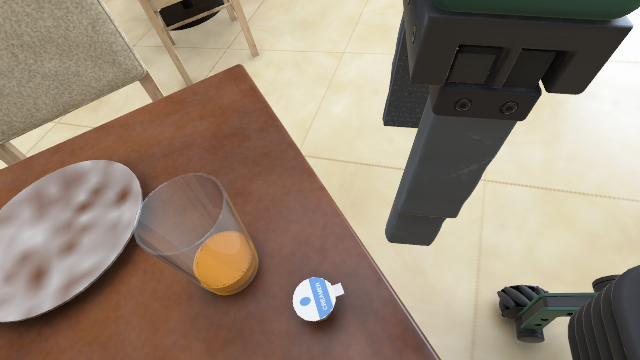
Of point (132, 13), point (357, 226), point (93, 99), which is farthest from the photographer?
point (132, 13)

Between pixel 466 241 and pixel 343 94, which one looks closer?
pixel 466 241

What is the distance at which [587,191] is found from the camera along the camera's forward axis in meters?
1.140

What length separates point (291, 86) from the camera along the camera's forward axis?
1.740 m

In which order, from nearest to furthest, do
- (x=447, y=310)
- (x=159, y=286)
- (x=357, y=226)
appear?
(x=159, y=286) < (x=447, y=310) < (x=357, y=226)

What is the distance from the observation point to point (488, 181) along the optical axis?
1.226m

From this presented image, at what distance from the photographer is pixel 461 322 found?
0.975m

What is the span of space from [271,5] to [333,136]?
1288 millimetres

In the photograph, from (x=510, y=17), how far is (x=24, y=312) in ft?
1.541

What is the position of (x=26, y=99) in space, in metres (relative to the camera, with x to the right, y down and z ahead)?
(-0.694, -0.190, 0.841)

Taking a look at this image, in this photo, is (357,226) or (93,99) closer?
(93,99)

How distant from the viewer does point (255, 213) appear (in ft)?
1.317

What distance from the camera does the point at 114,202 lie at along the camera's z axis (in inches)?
17.32

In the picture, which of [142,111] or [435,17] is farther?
[142,111]

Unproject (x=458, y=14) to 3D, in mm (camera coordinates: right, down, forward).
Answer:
(32, -38, 82)

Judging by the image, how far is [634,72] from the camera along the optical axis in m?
1.407

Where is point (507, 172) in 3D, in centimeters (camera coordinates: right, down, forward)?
(65.1, -2.6, 123.4)

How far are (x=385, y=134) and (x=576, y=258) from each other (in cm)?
75.3

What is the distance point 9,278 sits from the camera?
0.398 metres

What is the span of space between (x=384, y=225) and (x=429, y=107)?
110.9cm

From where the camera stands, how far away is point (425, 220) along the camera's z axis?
0.165 m

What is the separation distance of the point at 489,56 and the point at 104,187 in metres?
0.490

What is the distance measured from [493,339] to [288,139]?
834mm
